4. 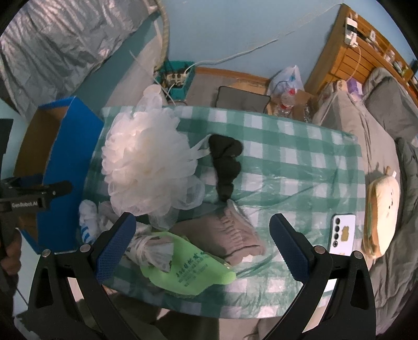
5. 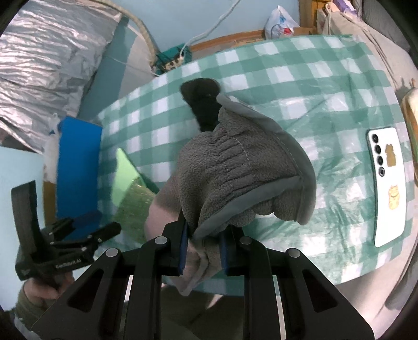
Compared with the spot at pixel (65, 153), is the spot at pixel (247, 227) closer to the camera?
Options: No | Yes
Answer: Yes
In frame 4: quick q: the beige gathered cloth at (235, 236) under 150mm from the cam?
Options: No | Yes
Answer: No
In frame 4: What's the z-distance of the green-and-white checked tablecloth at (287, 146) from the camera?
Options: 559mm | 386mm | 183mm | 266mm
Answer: 266mm
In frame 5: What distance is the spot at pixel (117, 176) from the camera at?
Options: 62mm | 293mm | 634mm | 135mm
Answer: 293mm
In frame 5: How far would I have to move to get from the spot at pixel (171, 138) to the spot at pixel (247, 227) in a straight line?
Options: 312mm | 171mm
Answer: 171mm
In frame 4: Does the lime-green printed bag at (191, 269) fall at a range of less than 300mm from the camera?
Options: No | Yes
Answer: Yes
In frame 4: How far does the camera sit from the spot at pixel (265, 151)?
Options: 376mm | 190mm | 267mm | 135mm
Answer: 267mm
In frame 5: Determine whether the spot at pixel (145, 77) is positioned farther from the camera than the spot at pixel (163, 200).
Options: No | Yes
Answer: Yes
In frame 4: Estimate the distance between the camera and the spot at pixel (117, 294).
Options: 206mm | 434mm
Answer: 206mm
